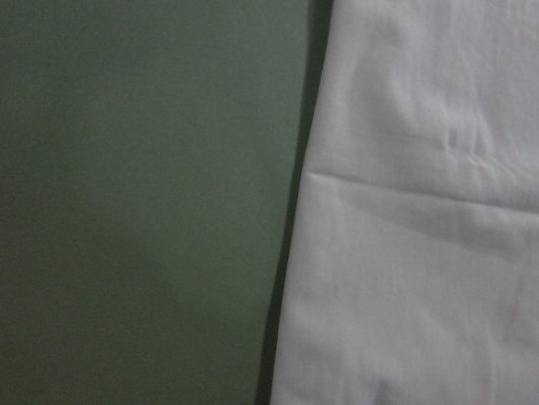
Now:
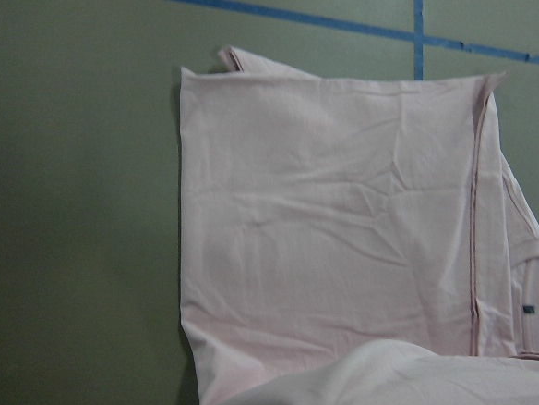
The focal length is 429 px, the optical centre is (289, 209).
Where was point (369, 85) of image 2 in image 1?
out of view
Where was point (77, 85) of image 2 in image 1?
out of view
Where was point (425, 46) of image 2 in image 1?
out of view
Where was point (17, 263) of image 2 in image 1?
out of view
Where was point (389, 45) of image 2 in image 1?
out of view
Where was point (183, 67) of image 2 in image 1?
out of view
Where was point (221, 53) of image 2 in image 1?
out of view
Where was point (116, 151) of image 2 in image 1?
out of view
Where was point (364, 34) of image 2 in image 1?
out of view
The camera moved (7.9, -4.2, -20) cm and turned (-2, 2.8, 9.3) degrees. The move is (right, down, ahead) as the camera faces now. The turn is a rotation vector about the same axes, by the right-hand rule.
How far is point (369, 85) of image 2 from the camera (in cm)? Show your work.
Match in image 1: out of view, so can't triangulate
Depth by eye ≈ 41.6 cm
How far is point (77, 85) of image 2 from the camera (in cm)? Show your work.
Match in image 1: out of view, so can't triangulate
Depth by eye ≈ 36.1 cm
